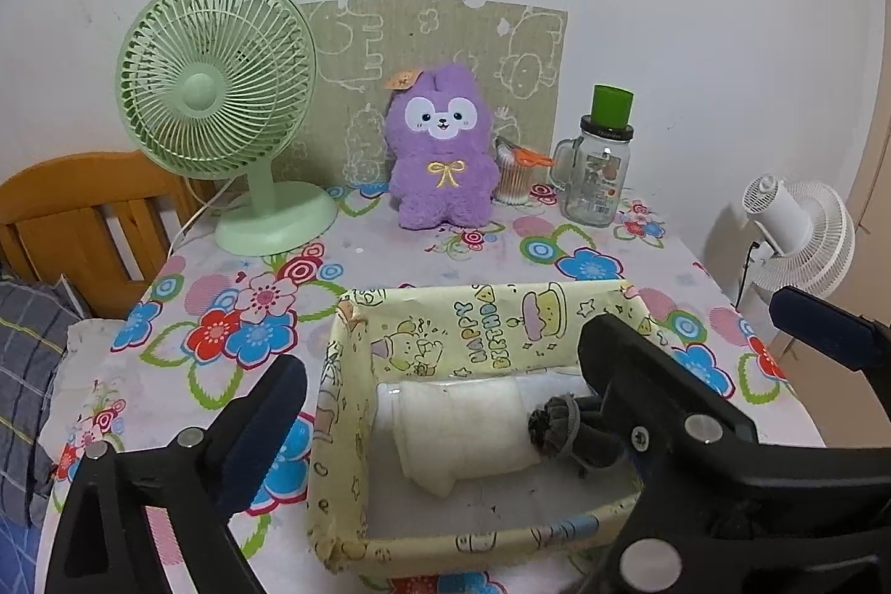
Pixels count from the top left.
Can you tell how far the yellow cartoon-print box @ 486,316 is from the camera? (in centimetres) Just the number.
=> 24.1
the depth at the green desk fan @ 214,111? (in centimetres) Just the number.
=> 27.8
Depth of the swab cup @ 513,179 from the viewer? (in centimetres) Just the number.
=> 51.7
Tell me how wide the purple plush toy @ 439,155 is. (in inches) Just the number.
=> 5.2
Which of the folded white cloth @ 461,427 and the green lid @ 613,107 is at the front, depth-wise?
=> folded white cloth
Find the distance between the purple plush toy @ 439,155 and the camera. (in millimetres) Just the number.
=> 444
